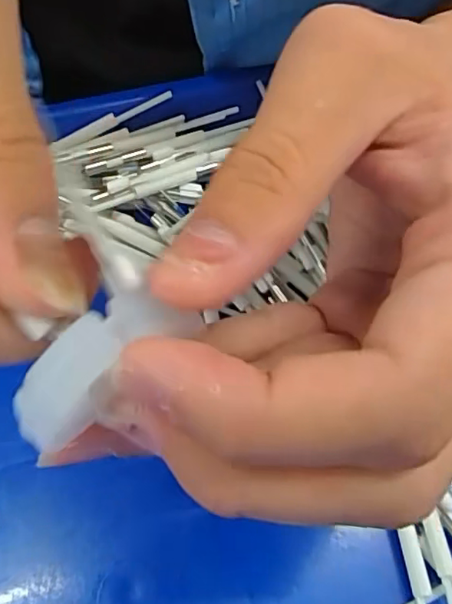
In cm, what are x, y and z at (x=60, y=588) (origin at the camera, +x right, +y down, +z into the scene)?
(-4.5, 7.8, 15.7)

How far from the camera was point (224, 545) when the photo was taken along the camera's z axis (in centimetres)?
16.3

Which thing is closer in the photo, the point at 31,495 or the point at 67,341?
the point at 67,341

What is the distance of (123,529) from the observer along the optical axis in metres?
0.165

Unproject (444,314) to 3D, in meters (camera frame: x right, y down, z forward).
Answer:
(0.034, 0.002, 0.089)

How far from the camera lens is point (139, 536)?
0.164 metres

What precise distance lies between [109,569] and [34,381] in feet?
0.297

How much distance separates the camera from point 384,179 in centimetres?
11.9

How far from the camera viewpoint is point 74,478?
171mm

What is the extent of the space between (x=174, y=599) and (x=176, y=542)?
0.014 m

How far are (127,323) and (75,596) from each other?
103mm

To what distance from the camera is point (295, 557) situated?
0.162 meters

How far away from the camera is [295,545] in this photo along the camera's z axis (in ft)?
0.537

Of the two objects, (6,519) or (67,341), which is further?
(6,519)

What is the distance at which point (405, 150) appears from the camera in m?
0.115

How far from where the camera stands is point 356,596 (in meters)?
0.158

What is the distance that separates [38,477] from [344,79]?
0.455 feet

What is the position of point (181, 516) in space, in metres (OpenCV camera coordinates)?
(-0.013, 0.062, 0.167)

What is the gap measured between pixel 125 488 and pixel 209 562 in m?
0.032

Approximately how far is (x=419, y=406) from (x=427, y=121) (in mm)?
60
